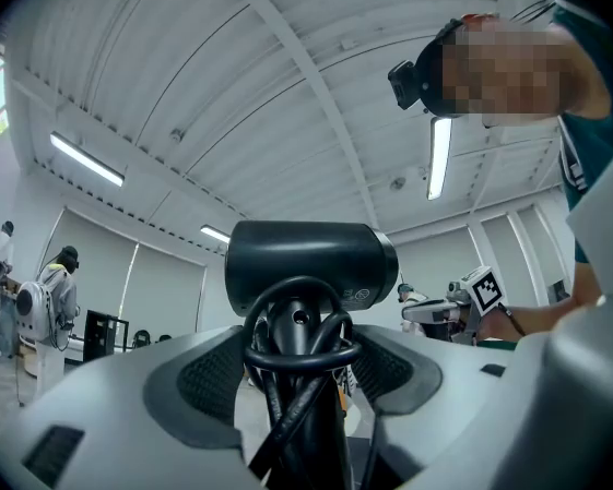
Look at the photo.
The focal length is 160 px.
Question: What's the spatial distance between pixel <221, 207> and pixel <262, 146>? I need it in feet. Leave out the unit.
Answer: 4.2

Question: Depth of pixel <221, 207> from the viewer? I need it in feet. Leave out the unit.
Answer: 8.0

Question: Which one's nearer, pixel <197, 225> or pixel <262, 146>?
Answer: pixel <262, 146>

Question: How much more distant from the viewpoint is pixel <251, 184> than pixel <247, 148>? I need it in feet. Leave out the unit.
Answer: 1.7

